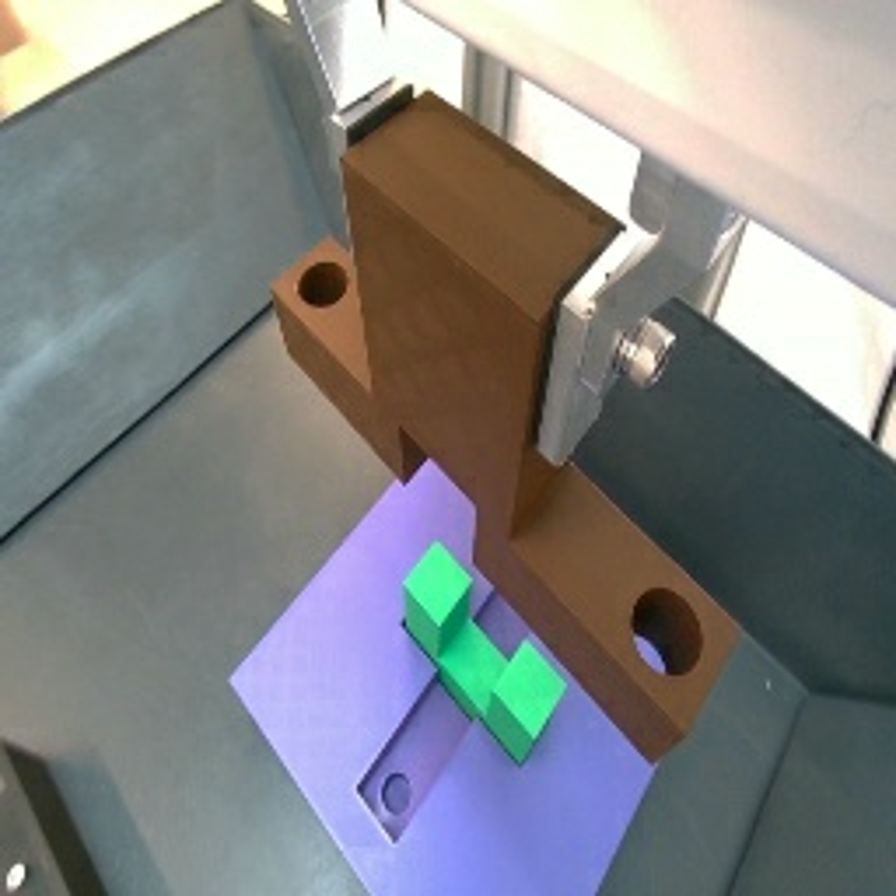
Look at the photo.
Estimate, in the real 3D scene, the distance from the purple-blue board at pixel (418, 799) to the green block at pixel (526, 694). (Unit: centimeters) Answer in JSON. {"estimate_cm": 10.0}
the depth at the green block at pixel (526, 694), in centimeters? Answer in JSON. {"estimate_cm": 30.0}
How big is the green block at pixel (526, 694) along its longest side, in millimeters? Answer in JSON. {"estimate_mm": 49}
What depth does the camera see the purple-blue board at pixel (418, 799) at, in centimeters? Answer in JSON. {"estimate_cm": 34.5}
